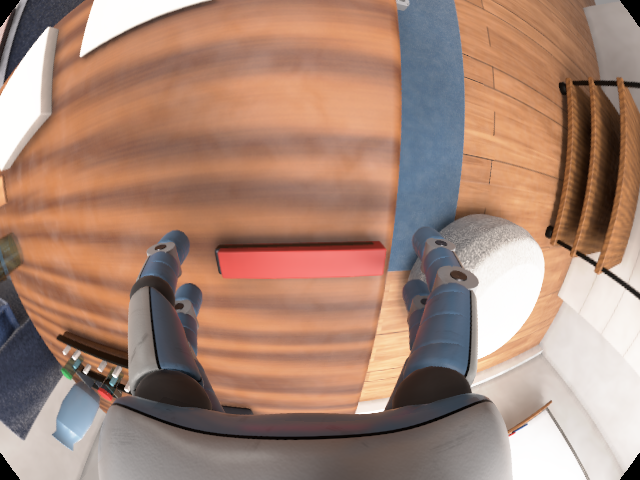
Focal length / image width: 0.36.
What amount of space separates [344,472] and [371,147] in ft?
0.57

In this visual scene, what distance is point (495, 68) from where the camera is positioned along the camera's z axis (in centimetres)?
71.0

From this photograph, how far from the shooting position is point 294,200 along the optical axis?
0.558ft

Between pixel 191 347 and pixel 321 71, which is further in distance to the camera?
pixel 321 71

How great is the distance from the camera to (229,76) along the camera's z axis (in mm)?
130

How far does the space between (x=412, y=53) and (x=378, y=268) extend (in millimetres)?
1016

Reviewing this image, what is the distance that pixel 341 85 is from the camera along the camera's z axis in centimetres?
13.9

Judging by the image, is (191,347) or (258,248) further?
(258,248)

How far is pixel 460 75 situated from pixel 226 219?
3.817 ft

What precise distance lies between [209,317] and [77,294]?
0.23m

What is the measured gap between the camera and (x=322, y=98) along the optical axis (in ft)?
0.47

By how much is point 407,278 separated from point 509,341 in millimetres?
1639

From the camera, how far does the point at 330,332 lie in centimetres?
22.3

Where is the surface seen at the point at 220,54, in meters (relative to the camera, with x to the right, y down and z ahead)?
(-0.074, -0.137, 0.121)

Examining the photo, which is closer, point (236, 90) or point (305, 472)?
point (305, 472)

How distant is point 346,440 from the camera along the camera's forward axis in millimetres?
24

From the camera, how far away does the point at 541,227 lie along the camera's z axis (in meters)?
1.09

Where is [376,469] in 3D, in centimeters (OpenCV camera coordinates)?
(0.7, 3.0, 1.9)

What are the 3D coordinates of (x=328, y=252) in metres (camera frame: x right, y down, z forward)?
(0.006, 0.009, 0.169)

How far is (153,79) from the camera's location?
0.12 metres

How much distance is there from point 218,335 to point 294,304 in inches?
3.80

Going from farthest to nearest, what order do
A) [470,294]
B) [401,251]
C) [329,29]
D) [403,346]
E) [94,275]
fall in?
[403,346] > [401,251] > [94,275] > [329,29] > [470,294]

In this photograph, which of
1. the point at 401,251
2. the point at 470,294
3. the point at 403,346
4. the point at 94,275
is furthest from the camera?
the point at 403,346
